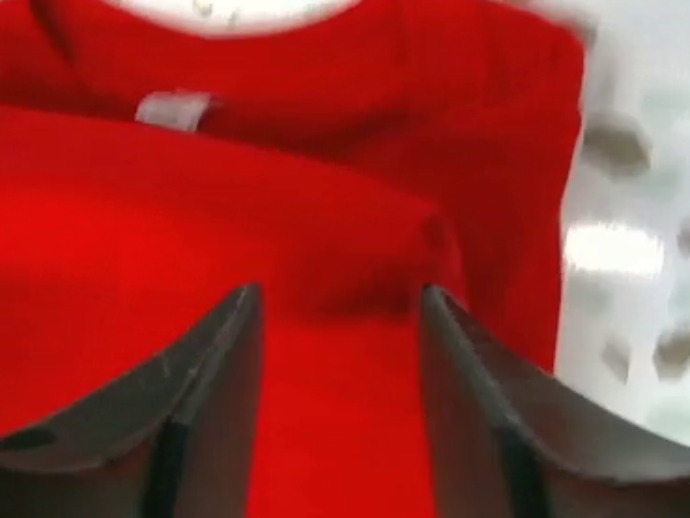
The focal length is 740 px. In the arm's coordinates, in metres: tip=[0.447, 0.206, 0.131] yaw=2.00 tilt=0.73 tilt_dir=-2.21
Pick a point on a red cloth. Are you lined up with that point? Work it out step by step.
Red cloth: at (380, 150)
Spot straight below the gripper: (459, 196)
Error right in the image: about -0.029 m
Error up in the image: about 0.012 m
Image right, in the arm's axes = (cos(yaw), sin(yaw)) = (cos(2.00), sin(2.00)) = (-0.416, 0.909)
Image up, in the arm's axes = (-sin(yaw), cos(yaw)) = (-0.909, -0.416)
Move = error right * image right + error up * image up = -0.029 * (-0.416, 0.909) + 0.012 * (-0.909, -0.416) = (0.001, -0.031) m
New position = tip + move = (0.447, 0.206) + (0.001, -0.031) = (0.448, 0.175) m
Length of the move = sqrt(0.001^2 + (-0.031)^2) = 0.031 m
Lined up (within 0.02 m)? 0.031 >= 0.02, so no
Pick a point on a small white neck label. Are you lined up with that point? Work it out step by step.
Small white neck label: at (165, 109)
Spot straight below the gripper: (459, 196)
Error right in the image: about -0.117 m
Error up in the image: about 0.021 m
Image right, in the arm's axes = (cos(yaw), sin(yaw)) = (cos(2.00), sin(2.00)) = (-0.416, 0.909)
Image up, in the arm's axes = (-sin(yaw), cos(yaw)) = (-0.909, -0.416)
Move = error right * image right + error up * image up = -0.117 * (-0.416, 0.909) + 0.021 * (-0.909, -0.416) = (0.030, -0.115) m
New position = tip + move = (0.447, 0.206) + (0.030, -0.115) = (0.477, 0.091) m
Length of the move = sqrt(0.030^2 + (-0.115)^2) = 0.119 m
Lined up (within 0.02 m)? 0.119 >= 0.02, so no
